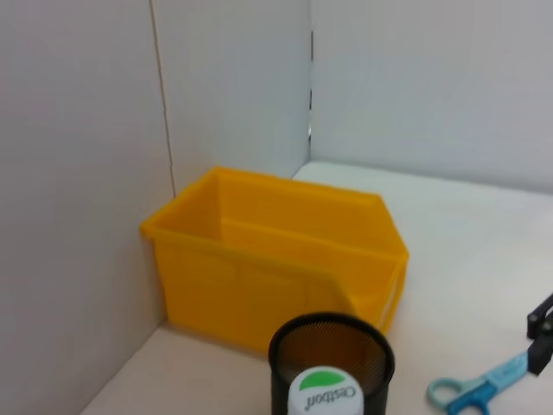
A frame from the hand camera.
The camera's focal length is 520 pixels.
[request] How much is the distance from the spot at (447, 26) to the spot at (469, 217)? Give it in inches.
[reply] 10.4 inches
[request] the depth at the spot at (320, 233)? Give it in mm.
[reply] 543 millimetres
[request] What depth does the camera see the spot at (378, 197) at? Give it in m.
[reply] 0.508 metres
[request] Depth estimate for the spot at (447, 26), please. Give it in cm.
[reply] 73.0 centimetres
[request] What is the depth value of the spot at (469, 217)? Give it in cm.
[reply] 71.0 centimetres
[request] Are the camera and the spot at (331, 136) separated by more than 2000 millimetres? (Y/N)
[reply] N
